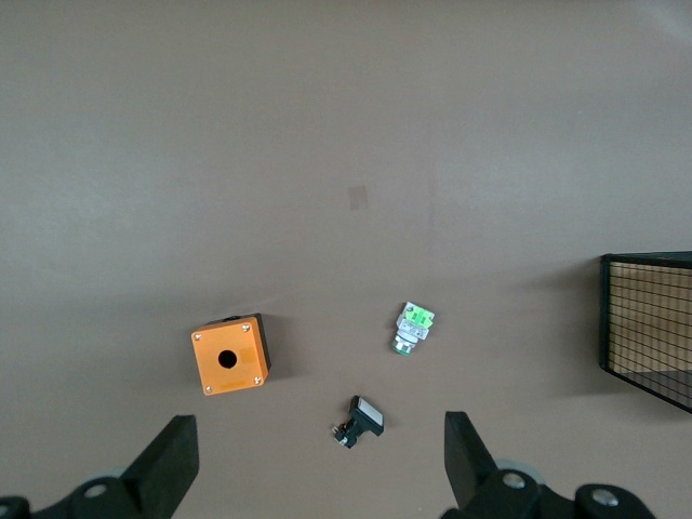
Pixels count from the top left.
Find the distance between the spot at x=438, y=490 and the camera. No need to be exact.
Answer: 57 cm
From where this photo was taken, how far away is the spot at x=72, y=305? No need to be exact.
Answer: 54 cm
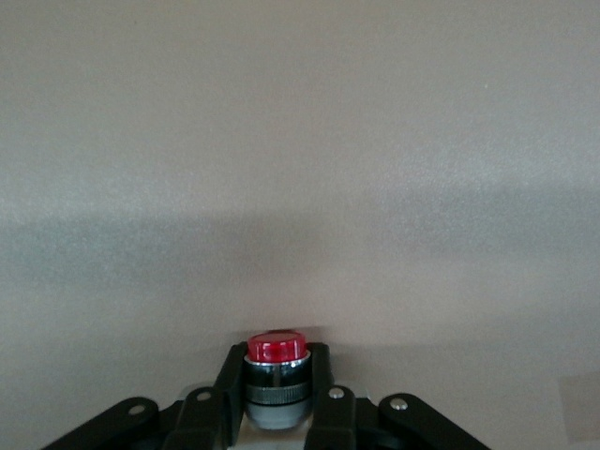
Find the distance between the spot at x=303, y=351 and the camera. No need to be exact.
Answer: 14 cm
From where this photo was taken, how far away is the spot at x=315, y=320? No need to be exact.
Answer: 15 cm
